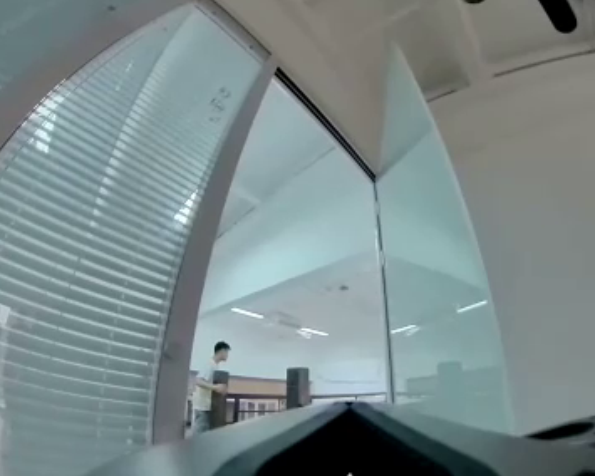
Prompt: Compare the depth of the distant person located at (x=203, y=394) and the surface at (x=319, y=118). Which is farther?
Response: The distant person located at (x=203, y=394)

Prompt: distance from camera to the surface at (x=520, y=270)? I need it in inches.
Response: 38.2 in

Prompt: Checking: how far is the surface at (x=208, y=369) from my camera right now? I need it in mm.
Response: 2980 mm

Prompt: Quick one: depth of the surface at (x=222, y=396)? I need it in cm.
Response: 263.9 cm

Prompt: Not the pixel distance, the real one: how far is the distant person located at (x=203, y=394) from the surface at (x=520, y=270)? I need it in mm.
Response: 3349 mm

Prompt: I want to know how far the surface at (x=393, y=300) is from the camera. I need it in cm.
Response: 107.7 cm

